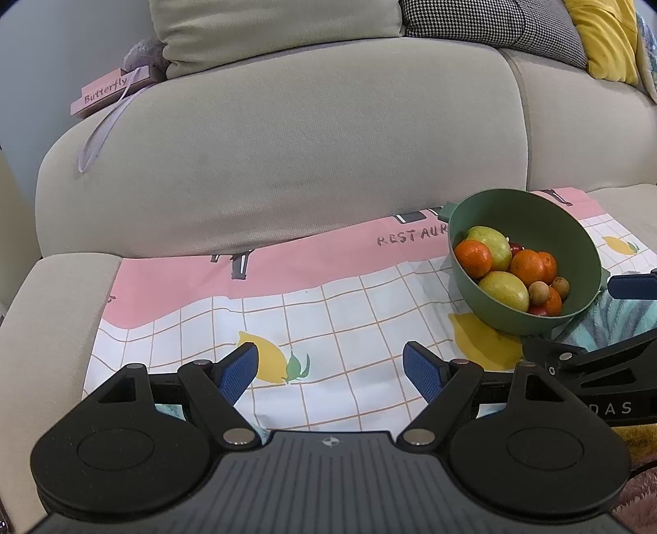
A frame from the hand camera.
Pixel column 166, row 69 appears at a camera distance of 38.2 cm.
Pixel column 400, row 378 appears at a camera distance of 26.8 cm.
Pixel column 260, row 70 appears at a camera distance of 35.6 cm.
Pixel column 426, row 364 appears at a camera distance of 11.3 cm.
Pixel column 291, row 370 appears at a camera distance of 28.7 cm.
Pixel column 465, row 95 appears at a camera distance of 39.3 cm.
